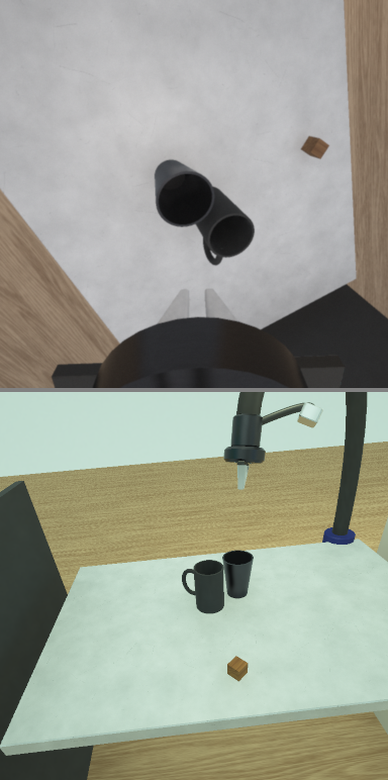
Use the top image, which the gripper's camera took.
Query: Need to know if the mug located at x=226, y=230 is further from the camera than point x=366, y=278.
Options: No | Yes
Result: No
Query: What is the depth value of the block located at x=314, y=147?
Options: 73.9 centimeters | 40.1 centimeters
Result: 40.1 centimeters
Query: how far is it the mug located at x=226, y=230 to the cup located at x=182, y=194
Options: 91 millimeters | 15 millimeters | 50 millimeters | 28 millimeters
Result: 91 millimeters
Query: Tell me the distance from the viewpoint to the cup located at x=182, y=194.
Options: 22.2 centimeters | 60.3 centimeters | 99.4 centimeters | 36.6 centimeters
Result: 36.6 centimeters
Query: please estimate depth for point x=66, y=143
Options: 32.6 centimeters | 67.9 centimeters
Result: 32.6 centimeters
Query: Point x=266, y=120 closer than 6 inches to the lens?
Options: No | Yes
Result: No
